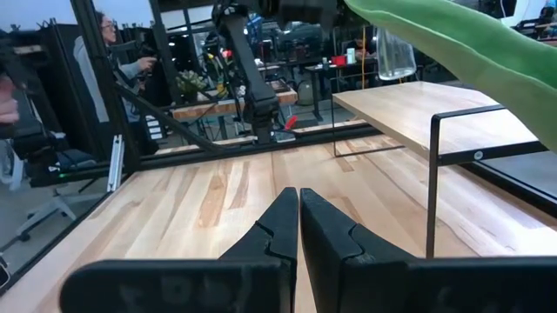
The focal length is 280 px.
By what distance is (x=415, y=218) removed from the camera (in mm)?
401

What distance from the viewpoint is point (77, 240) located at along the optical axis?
467 mm

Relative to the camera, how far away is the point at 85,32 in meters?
0.643

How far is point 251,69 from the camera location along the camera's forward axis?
2.422 ft

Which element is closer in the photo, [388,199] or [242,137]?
[388,199]

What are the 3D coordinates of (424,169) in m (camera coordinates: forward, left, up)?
(0.536, -0.281, -0.029)

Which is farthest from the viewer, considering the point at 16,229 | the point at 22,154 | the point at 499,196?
the point at 16,229

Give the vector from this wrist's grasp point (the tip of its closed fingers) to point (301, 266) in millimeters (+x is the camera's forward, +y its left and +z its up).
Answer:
(235, -20, -119)

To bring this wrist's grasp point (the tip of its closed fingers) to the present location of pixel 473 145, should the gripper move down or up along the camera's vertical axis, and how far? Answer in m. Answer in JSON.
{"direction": "up", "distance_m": 0.026}

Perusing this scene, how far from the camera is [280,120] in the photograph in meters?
0.771

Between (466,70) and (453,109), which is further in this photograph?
(453,109)

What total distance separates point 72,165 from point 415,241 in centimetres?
86.7

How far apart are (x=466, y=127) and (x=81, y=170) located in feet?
2.886

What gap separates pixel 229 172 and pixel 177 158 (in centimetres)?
18.6

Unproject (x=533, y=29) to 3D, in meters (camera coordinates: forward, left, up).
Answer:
(3.094, -2.846, 1.369)

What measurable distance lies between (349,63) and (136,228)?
3601 millimetres

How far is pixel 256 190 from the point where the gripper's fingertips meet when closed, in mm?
449

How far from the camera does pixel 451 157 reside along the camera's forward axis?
0.783 ft

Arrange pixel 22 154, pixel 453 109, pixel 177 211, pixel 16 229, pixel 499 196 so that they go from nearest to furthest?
pixel 453 109 → pixel 499 196 → pixel 177 211 → pixel 22 154 → pixel 16 229

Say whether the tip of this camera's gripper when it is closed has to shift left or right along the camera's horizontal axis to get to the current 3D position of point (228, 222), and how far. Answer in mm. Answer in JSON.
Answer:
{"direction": "left", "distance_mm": 89}

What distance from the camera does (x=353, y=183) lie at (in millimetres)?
524

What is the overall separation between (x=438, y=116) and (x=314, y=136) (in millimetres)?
541

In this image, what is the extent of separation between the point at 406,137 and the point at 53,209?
2.944 m

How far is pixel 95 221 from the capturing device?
52.4 cm

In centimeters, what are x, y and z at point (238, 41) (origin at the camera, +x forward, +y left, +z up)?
(74.6, 10.1, 29.8)

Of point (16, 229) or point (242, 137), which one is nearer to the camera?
point (242, 137)

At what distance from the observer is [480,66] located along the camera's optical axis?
72mm
